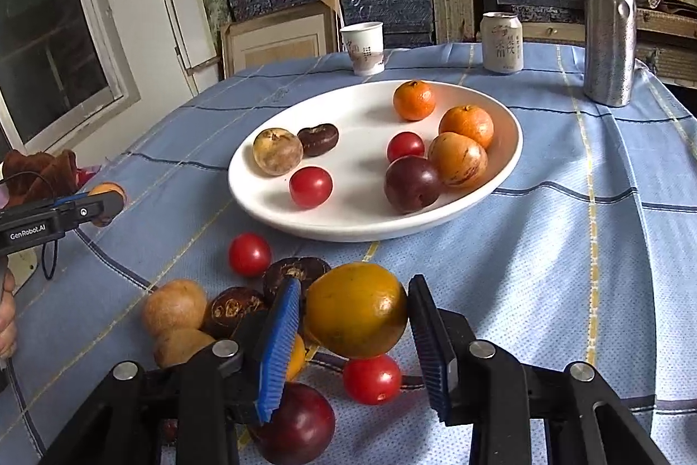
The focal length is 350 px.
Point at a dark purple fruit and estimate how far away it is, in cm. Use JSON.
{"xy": [413, 186], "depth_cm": 22.1}
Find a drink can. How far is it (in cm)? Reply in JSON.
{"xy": [500, 29], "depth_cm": 41.8}
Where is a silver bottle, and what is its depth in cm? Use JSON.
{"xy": [605, 80], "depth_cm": 32.5}
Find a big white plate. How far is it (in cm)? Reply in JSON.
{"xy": [357, 213], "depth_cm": 25.2}
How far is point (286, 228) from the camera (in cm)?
21.1
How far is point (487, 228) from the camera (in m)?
0.227
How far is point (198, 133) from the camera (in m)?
0.492
